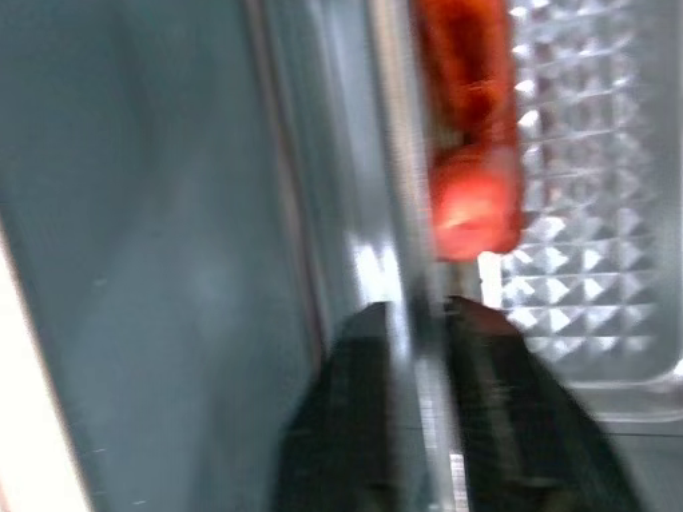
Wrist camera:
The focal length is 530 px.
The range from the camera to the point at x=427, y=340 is 0.089 metres.
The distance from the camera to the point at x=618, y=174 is 0.217 metres.
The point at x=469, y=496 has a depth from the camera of 0.067 metres.
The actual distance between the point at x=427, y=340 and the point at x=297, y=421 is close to 0.031 metres.
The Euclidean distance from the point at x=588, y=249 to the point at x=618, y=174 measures 0.034 metres.
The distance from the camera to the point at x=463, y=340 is 0.079 metres.
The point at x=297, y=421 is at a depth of 0.067 metres.
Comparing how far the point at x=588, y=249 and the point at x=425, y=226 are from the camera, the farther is the point at x=588, y=249.
